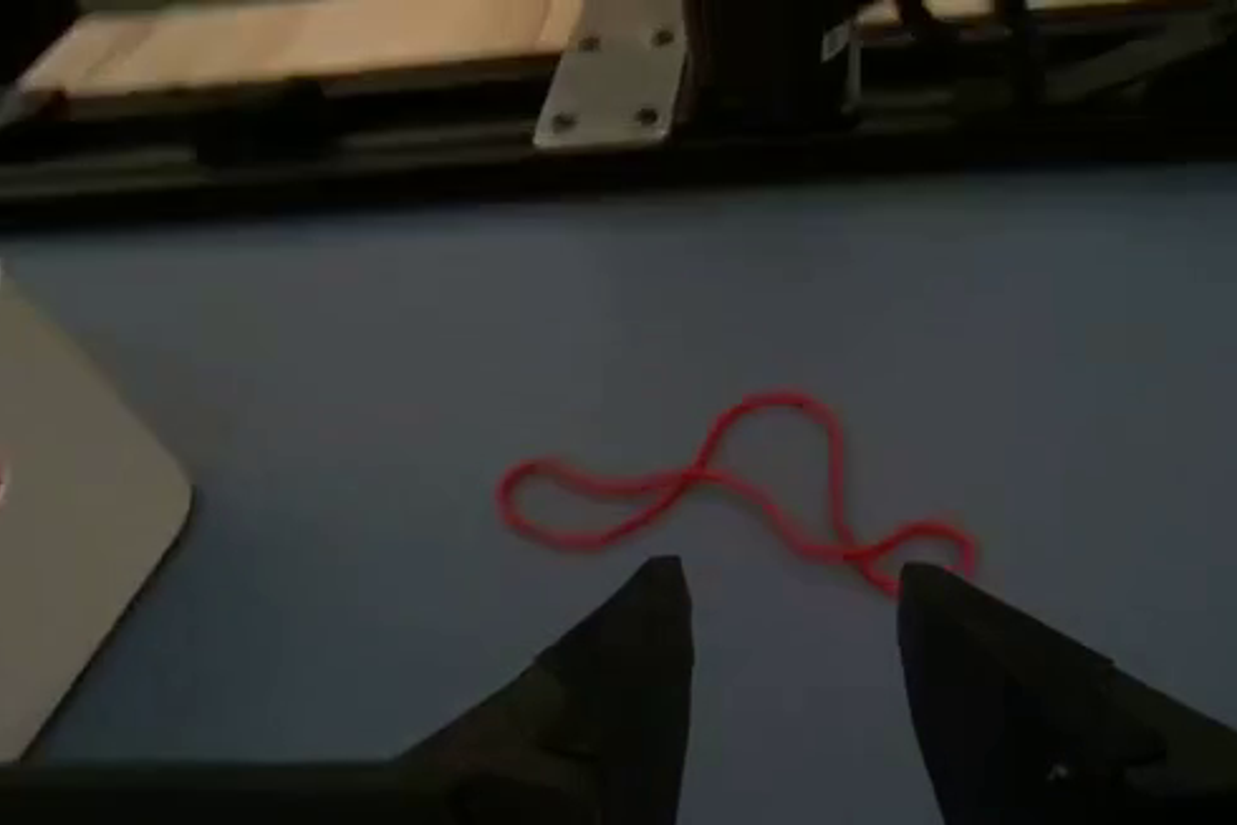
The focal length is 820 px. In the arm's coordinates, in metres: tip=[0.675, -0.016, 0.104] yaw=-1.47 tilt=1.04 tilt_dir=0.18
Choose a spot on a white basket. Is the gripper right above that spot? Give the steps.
White basket: at (23, 596)
Spot straight below the gripper: (825, 794)
Gap right in the image ≈ -0.185 m
Gap up in the image ≈ 0.041 m
Image right, in the arm's axes = (cos(yaw), sin(yaw)) = (cos(-1.47), sin(-1.47)) = (0.101, -0.995)
Image up, in the arm's axes = (-sin(yaw), cos(yaw)) = (0.995, 0.101)
Move = gap right × image right + gap up × image up = -0.185 × (0.101, -0.995) + 0.041 × (0.995, 0.101) = (0.022, 0.188) m
Target = tip + move = (0.675, -0.016) + (0.022, 0.188) = (0.697, 0.172) m
Distance to move = √(0.022² + 0.188²) = 0.189 m
Lined up (within 0.02 m)? 0.189 ≥ 0.02, so no
